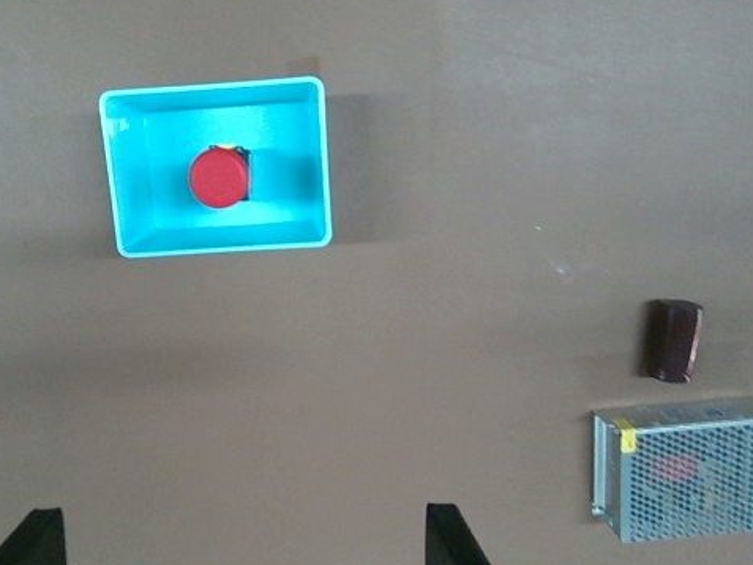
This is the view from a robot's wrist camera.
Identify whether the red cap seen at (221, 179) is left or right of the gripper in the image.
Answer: Left
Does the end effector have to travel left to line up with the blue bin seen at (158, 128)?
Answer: Yes
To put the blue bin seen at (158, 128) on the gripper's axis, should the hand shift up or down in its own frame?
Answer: Up
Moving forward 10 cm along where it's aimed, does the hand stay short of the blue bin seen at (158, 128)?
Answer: Yes
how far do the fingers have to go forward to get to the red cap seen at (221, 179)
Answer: 237 mm
